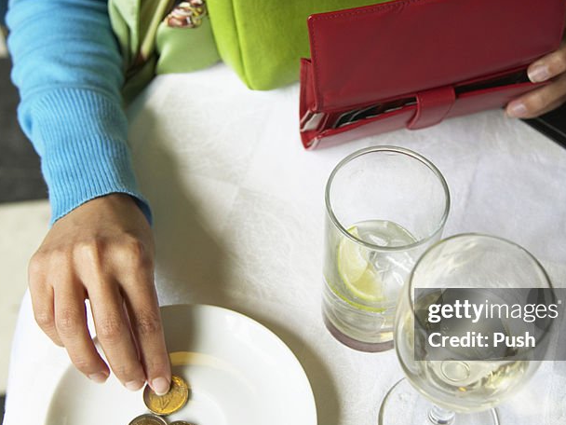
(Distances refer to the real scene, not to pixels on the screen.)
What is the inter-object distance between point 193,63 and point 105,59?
9 centimetres

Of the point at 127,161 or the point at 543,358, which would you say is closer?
the point at 543,358

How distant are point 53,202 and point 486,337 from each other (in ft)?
1.28

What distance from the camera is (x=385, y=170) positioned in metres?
0.53

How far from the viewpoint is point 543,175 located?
64 centimetres

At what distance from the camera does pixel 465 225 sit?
0.62m

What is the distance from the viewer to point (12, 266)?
1.35 m

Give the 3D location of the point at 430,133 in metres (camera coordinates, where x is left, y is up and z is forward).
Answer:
(-0.14, 0.07, 0.67)

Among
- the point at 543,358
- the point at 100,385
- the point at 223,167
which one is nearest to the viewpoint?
the point at 543,358

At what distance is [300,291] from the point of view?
59cm

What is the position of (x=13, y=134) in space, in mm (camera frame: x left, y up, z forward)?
(540, 156, 1471)

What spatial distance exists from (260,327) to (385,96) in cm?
23

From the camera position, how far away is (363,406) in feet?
1.77

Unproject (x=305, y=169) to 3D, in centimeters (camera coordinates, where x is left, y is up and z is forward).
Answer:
(-2, 4, 65)

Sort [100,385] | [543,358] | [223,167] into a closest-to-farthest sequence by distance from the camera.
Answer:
1. [543,358]
2. [100,385]
3. [223,167]

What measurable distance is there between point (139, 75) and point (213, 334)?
0.30 m

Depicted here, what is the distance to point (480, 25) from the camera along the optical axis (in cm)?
59

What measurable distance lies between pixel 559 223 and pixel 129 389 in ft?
1.26

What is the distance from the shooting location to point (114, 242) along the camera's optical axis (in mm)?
567

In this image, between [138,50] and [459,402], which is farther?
[138,50]

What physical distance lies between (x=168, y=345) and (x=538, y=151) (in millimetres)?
377

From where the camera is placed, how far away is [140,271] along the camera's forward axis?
22.0 inches
